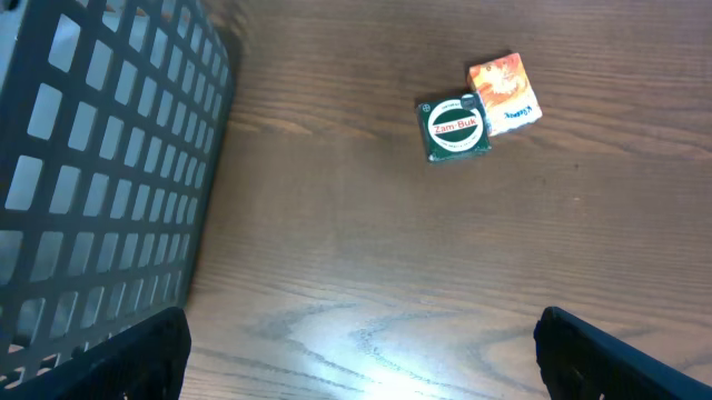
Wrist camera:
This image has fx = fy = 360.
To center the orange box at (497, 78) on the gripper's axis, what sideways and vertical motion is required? 14.4 centimeters to the right and 2.2 centimeters up should do it.
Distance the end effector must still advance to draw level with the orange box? Around 32.1 centimeters to go.
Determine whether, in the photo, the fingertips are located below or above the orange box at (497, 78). The fingertips appear below the orange box at (497, 78) in the photo.
